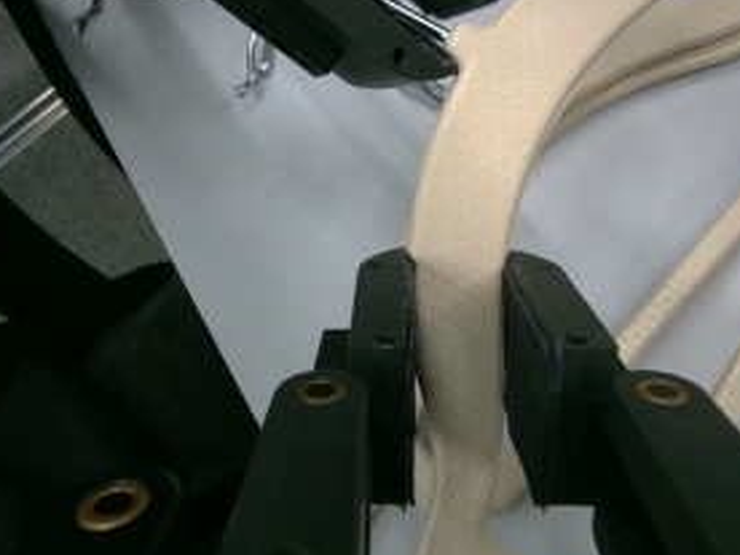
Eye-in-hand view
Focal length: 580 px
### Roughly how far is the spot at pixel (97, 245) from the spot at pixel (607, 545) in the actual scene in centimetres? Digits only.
117.8

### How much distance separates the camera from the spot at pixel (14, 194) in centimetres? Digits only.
121.9

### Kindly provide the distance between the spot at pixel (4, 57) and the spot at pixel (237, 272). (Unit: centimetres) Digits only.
145.9

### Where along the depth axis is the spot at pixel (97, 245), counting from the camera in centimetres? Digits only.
111.4

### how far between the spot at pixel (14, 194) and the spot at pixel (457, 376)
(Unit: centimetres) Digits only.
135.6

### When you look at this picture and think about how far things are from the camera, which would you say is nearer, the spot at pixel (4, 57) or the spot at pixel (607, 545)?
spot at pixel (607, 545)

